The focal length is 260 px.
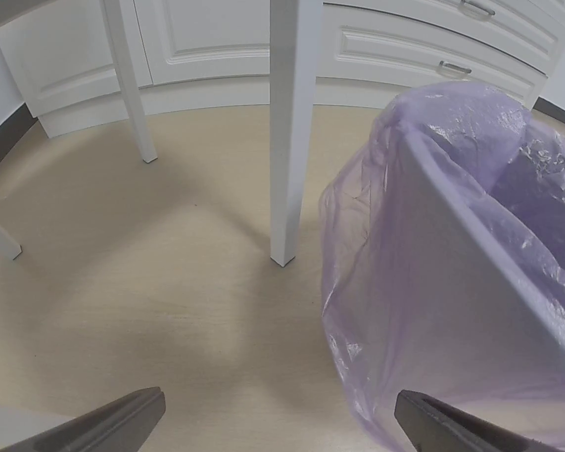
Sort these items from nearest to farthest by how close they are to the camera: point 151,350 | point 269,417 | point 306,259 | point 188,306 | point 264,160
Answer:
point 269,417
point 151,350
point 188,306
point 306,259
point 264,160

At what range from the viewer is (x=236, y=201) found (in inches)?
16.69

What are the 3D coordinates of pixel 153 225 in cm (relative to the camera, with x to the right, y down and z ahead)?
(-20.7, -0.6, 38.5)

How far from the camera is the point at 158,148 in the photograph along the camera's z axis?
535mm

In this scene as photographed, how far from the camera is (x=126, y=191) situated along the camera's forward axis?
44.1 centimetres

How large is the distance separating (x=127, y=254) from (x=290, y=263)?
0.797ft

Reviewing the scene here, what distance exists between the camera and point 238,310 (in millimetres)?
296

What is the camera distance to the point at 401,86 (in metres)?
0.65

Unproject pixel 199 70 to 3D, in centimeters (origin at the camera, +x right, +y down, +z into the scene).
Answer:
(-19.8, -38.9, 57.6)

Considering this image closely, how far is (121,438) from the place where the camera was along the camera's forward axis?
0.05 metres

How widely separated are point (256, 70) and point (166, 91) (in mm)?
236

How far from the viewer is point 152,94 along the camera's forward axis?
23.86 inches

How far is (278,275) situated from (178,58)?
0.57m

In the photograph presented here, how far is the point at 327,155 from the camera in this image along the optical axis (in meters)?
0.53

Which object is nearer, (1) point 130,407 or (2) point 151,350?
(1) point 130,407

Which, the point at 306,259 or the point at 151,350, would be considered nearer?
the point at 151,350

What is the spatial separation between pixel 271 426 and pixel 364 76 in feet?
2.50

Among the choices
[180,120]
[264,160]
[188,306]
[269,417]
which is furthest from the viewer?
[180,120]

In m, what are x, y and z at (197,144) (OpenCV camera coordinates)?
(-0.185, -0.183, 0.543)

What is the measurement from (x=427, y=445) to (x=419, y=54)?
798 millimetres

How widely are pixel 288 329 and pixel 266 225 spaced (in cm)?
16.4

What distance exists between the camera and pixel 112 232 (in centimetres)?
37.5
